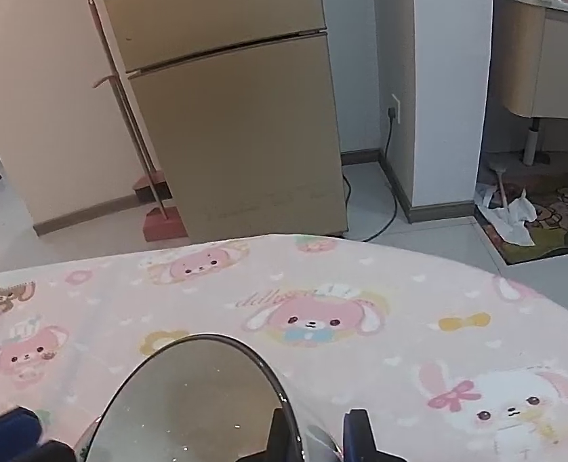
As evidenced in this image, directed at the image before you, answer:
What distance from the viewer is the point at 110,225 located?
68.03 inches

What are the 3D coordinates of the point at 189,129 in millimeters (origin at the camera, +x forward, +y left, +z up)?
(1102, 257, 282)

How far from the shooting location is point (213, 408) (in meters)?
0.140

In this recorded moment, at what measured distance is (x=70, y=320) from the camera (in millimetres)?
298

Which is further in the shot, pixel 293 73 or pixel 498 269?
pixel 498 269

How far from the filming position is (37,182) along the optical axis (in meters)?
1.643

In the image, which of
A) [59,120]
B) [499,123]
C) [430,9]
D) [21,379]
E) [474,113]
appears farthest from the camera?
[499,123]

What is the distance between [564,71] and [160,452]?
56.44 inches

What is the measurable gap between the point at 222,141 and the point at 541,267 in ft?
3.484

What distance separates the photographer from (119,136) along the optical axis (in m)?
1.530

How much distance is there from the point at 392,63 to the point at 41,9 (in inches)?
49.75

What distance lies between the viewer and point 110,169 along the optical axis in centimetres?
162.8

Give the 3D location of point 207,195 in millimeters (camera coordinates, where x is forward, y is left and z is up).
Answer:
(1236, 227, 111)

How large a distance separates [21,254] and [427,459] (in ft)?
6.832

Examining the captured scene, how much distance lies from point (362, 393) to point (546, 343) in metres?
0.122

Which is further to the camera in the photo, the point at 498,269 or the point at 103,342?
the point at 498,269

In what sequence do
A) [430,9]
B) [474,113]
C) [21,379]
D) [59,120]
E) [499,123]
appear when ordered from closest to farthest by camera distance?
[21,379]
[430,9]
[474,113]
[59,120]
[499,123]

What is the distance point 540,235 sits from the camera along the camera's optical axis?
50.54 inches

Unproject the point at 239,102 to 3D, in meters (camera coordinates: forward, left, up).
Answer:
(1.060, 0.118, 0.342)

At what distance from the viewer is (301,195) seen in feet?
4.120

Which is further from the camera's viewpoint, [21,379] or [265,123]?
[265,123]

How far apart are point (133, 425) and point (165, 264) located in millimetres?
197

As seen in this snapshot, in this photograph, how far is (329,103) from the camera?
1.076 m
